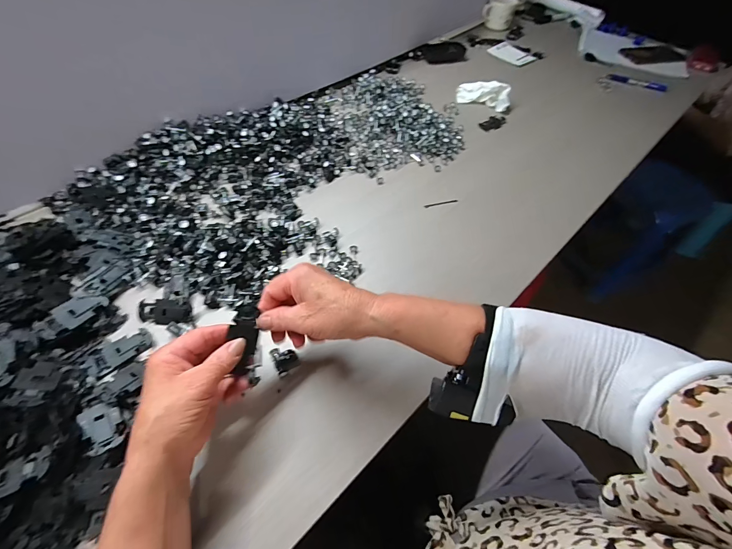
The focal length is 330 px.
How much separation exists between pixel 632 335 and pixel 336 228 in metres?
0.351

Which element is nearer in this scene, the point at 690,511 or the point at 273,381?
the point at 690,511

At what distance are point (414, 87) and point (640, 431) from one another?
2.386 ft

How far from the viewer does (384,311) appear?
28.1 centimetres

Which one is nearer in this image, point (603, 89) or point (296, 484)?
point (296, 484)

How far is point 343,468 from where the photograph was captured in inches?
12.72

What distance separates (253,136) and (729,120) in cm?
144.3

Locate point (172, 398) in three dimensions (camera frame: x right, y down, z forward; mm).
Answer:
(-152, 97, 260)

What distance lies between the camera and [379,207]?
53.3 cm

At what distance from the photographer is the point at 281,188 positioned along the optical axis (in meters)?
0.520

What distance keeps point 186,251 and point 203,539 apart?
1.032 feet

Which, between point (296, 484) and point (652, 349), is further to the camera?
point (296, 484)

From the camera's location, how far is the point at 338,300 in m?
0.285

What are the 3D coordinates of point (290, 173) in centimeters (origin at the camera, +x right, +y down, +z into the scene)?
(-12.4, -16.5, 54.0)

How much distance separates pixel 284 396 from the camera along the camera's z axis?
355 mm

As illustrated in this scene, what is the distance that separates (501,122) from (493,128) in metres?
0.025

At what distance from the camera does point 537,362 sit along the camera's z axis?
0.856ft

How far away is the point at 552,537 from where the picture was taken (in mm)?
251

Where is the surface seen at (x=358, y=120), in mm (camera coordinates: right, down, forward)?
(-16, -298, 641)

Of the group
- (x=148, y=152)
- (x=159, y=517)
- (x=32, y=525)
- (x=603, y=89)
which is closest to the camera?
(x=159, y=517)

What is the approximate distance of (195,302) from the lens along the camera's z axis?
413 millimetres

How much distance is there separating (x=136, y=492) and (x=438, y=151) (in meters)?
0.597

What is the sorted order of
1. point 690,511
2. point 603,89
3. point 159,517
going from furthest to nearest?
1. point 603,89
2. point 159,517
3. point 690,511
